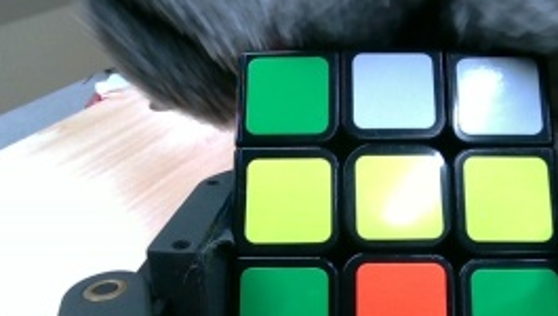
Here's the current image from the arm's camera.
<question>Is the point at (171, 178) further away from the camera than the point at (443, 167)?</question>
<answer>yes</answer>
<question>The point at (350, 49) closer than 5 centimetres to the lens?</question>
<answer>no</answer>
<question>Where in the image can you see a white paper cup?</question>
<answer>can't see any white paper cup</answer>
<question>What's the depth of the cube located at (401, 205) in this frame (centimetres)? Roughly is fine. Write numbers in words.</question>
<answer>eight centimetres</answer>
